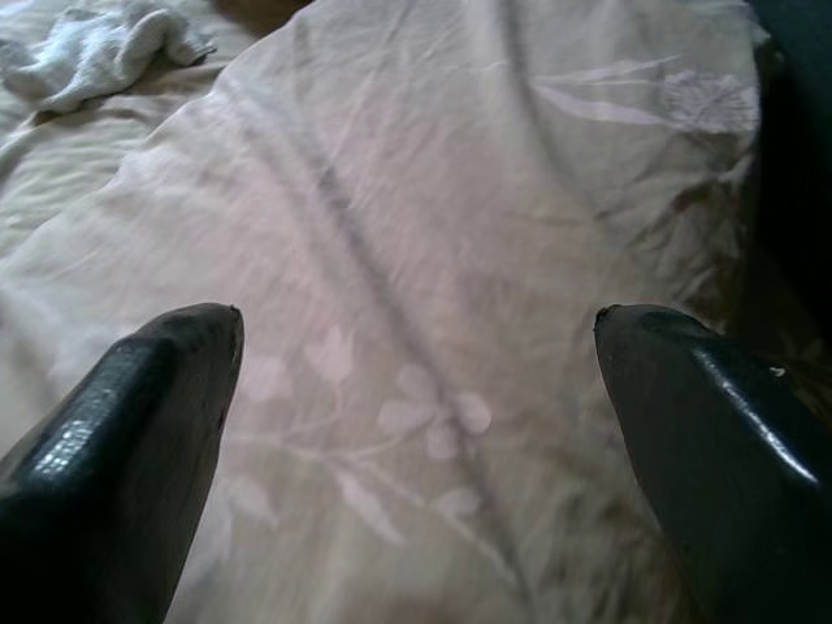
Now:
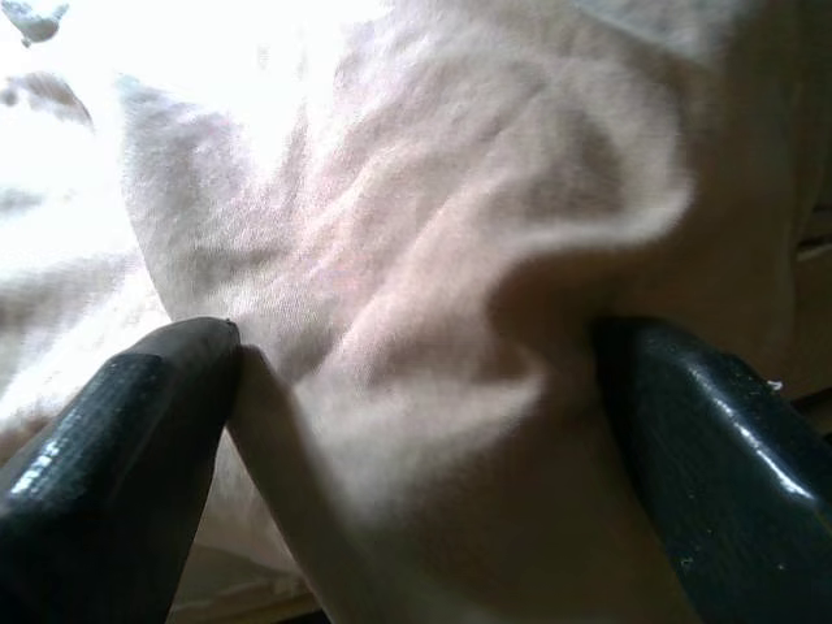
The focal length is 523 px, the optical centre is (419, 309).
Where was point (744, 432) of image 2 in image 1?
on the gripper
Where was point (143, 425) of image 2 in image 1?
on the gripper
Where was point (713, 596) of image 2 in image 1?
on the gripper
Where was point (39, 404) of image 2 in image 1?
out of view
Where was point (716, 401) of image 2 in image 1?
on the gripper
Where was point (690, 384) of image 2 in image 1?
on the gripper
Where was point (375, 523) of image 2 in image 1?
out of view
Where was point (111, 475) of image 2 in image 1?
on the gripper
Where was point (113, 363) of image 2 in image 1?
on the gripper
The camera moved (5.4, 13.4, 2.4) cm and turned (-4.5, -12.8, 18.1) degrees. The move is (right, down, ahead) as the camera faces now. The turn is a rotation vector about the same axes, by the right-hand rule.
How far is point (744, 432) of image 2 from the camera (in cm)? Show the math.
Same point in image 1: it moves with the camera, so can't triangulate
Depth ~ 6.0 cm
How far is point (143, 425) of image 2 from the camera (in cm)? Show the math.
Same point in image 1: it moves with the camera, so can't triangulate
Depth ~ 6.3 cm
